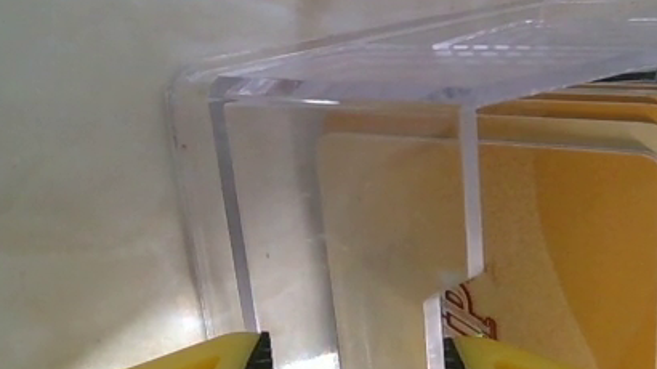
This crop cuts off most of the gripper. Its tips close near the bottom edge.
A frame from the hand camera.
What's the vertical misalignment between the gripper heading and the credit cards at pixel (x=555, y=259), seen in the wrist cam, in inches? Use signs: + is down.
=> -0.6
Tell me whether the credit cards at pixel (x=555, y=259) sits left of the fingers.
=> No
